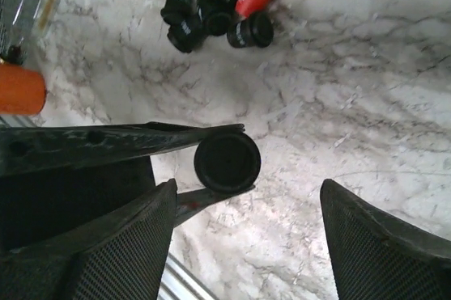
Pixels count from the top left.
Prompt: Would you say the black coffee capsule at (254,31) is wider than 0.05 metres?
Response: No

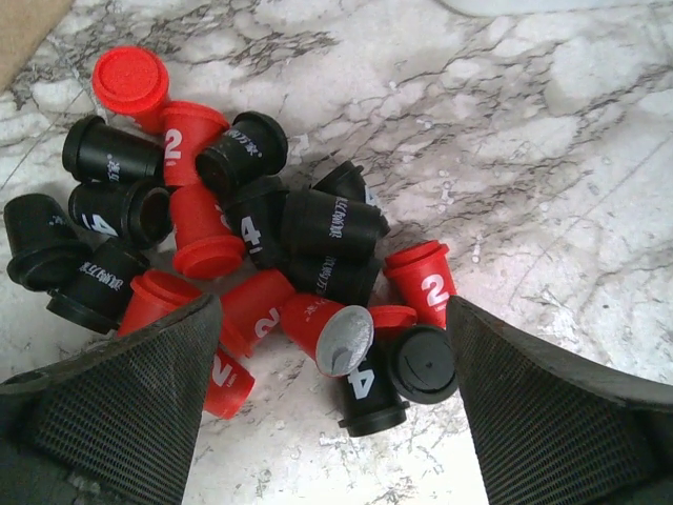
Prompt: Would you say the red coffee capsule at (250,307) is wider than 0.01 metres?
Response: Yes

